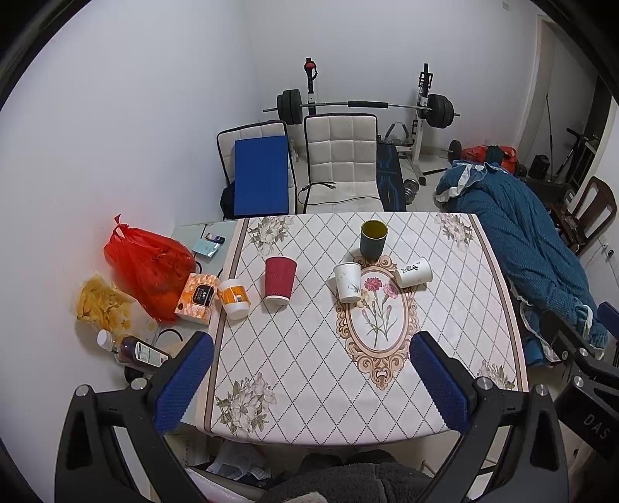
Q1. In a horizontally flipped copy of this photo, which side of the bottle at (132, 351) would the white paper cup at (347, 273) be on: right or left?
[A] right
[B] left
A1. B

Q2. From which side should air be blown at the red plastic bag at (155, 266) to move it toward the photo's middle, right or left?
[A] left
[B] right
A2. A

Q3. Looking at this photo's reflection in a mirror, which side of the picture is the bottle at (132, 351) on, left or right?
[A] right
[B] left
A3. A

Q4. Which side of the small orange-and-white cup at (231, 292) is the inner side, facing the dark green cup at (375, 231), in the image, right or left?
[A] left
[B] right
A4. B

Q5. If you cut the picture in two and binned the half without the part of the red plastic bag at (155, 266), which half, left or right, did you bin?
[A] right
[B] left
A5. A

